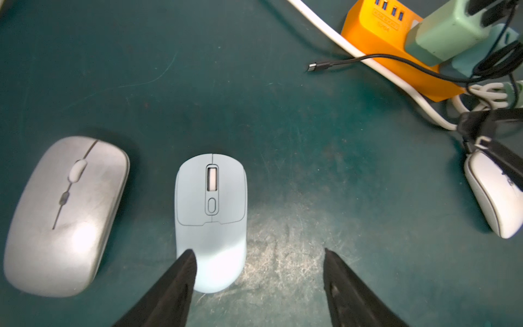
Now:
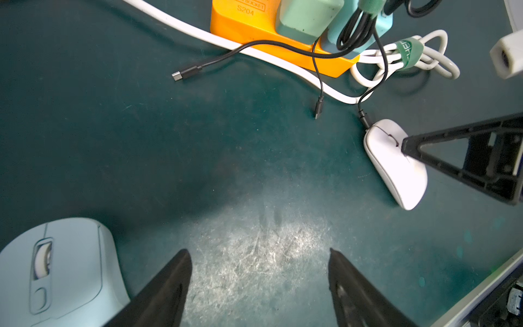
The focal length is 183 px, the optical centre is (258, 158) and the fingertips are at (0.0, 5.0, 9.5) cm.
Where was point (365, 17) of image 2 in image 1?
[519, 52]
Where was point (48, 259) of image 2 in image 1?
[216, 179]
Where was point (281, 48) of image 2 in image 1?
[404, 64]
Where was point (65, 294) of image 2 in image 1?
[226, 208]
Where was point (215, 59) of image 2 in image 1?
[341, 62]
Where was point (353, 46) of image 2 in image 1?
[489, 76]
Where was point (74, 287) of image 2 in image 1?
[230, 206]
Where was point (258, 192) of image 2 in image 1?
[352, 183]
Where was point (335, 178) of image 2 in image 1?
[423, 192]
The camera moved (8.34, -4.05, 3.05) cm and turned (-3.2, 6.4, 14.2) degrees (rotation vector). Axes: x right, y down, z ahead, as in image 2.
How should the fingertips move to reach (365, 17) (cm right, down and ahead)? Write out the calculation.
Match in image 1: (519, 52)
Lens distortion: small
Corrected for the turn = (519, 52) rotated by (3.2, -6.4, -14.2) degrees = (444, -1)
Disparity in x = 444 − 365 = 79 px
Pixels from centre = 444 − 258 = 186 px
Depth = (focal length × move right − pixels from centre × move ahead) ÷ disparity = (183 × 8.34 − 186 × 3.05) ÷ 79 = (1526.22 − 567.3) ÷ 79 = 958.92 ÷ 79 = 12.1 cm
Right of the camera ≈ 7.1 cm
Down from the camera ≈ -8.8 cm
Offset = (right, down, depth) − fingertips = (7.1, -8.8, 12.1) − (0.0, 5.0, 9.5) = (7.1, -13.8, 2.6) cm
Between the fingers? no
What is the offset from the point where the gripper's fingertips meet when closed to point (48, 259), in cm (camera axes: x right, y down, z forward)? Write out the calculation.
Match in image 1: (216, 179)
Lens distortion: small
Corrected for the turn = (216, 179) rotated by (3.2, -6.4, -14.2) degrees = (200, 182)
Disparity in x = 200 − 48 = 152 px
Pixels from centre = 200 − 258 = -58 px
Depth = (focal length × move right − pixels from centre × move ahead) ÷ disparity = (183 × 8.34 − (-58) × 3.05) ÷ 152 = (1526.22 − (-176.9)) ÷ 152 = 1703.12 ÷ 152 = 11.2 cm
Right of the camera ≈ -12.9 cm
Down from the camera ≈ 5.8 cm
Offset = (right, down, depth) − fingertips = (-12.9, 5.8, 11.2) − (0.0, 5.0, 9.5) = (-12.9, 0.8, 1.7) cm
Between the fingers? no
